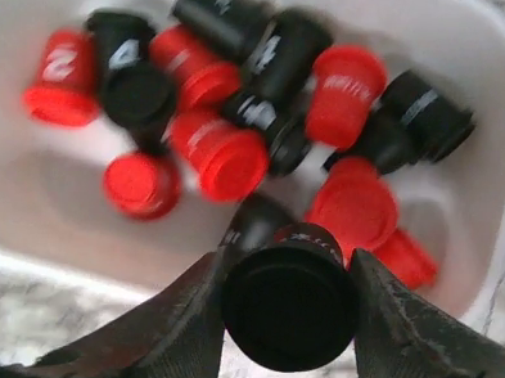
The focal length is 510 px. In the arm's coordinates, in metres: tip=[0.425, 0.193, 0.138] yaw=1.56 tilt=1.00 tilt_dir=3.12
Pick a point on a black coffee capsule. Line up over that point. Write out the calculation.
Black coffee capsule: pixel (289, 301)
Where the gripper would land: (277, 265)
Error right in the image ~ 0.004 m
Error up in the image ~ -0.009 m
Image right, in the arm's axes = (cos(yaw), sin(yaw)) = (cos(1.56), sin(1.56)) = (0.011, 1.000)
Image up, in the arm's axes = (-sin(yaw), cos(yaw)) = (-1.000, 0.011)
Move = error right * image right + error up * image up = 0.004 * (0.011, 1.000) + (-0.009) * (-1.000, 0.011) = (0.009, 0.004) m
New position = tip + move = (0.425, 0.193) + (0.009, 0.004) = (0.434, 0.197) m
Distance to move = sqrt(0.009**2 + 0.004**2) = 0.010 m
Lined up to begin with (within 0.02 m)? 0.010 < 0.02, so yes
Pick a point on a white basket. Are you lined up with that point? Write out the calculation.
White basket: pixel (16, 181)
Where the gripper would land: (277, 265)
Error right in the image ~ -0.135 m
Error up in the image ~ 0.043 m
Image right, in the arm's axes = (cos(yaw), sin(yaw)) = (cos(1.56), sin(1.56)) = (0.011, 1.000)
Image up, in the arm's axes = (-sin(yaw), cos(yaw)) = (-1.000, 0.011)
Move = error right * image right + error up * image up = -0.135 * (0.011, 1.000) + 0.043 * (-1.000, 0.011) = (-0.044, -0.135) m
New position = tip + move = (0.425, 0.193) + (-0.044, -0.135) = (0.381, 0.058) m
Distance to move = sqrt((-0.044)**2 + (-0.135)**2) = 0.142 m
Lined up (within 0.02 m)? 0.142 >= 0.02, so no
